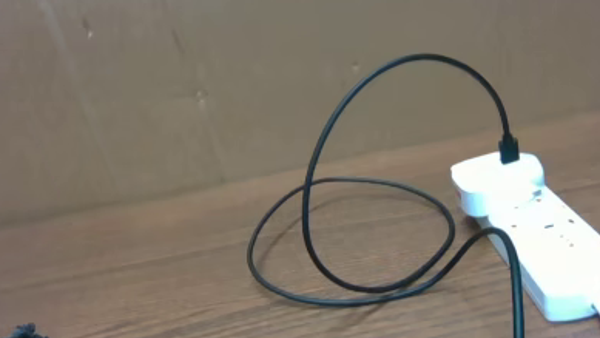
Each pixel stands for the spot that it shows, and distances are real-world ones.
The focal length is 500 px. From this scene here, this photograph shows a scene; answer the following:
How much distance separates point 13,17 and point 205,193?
29.9cm

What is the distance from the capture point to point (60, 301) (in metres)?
0.489

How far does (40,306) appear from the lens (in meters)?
0.489

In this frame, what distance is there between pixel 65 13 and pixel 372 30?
348 mm

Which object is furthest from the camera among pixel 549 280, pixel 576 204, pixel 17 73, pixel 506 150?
pixel 17 73

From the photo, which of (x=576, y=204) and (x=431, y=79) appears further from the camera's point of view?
(x=431, y=79)

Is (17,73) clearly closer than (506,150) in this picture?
No

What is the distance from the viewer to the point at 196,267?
1.579 ft

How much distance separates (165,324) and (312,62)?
0.326 m

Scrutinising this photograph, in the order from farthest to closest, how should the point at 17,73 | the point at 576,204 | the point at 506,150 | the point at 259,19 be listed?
1. the point at 17,73
2. the point at 259,19
3. the point at 576,204
4. the point at 506,150

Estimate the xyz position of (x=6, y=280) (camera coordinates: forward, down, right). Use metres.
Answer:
(0.559, 0.123, -0.324)

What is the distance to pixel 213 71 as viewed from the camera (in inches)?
23.37

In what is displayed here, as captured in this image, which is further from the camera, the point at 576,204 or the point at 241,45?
the point at 241,45

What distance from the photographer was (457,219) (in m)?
0.442

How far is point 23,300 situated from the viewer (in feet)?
1.674

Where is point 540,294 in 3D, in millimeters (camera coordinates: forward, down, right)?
(315, 80, 155)

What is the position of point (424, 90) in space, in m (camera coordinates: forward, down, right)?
(0.582, -0.092, 0.146)

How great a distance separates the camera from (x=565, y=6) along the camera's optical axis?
1.745 ft

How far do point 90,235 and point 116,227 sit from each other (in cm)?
3.2

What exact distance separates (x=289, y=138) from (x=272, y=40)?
0.119 m

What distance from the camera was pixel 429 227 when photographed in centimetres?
44.5

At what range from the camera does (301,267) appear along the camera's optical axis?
44.0 cm

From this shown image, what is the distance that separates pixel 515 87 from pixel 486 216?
0.806ft
